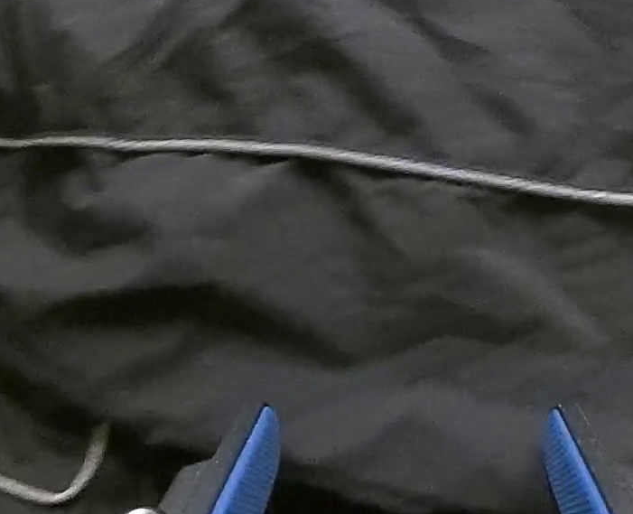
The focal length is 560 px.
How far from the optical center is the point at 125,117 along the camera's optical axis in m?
0.184

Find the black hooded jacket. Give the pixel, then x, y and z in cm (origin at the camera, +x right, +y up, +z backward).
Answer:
(381, 103), at (1.9, 4.7, -16.2)

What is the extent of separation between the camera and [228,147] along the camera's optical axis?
0.558 feet

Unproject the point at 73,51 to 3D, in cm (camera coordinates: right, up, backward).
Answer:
(-10.2, 8.3, -19.9)

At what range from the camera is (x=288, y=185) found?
162 mm

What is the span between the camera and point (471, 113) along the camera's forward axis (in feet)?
0.508

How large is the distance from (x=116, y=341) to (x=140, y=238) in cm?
3.3

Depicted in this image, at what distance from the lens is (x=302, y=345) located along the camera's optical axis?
5.85 inches

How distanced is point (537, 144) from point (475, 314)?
5.4 cm

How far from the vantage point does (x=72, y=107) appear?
192mm

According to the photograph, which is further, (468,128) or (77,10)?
(77,10)

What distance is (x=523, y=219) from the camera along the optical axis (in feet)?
0.471

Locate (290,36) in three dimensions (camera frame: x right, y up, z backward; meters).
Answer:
(-0.011, 0.074, -0.176)

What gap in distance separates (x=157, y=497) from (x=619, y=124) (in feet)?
0.578

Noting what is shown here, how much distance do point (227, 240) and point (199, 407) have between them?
0.161 feet

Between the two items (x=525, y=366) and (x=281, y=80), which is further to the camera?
(x=281, y=80)

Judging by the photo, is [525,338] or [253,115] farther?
[253,115]

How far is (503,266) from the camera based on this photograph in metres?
0.141
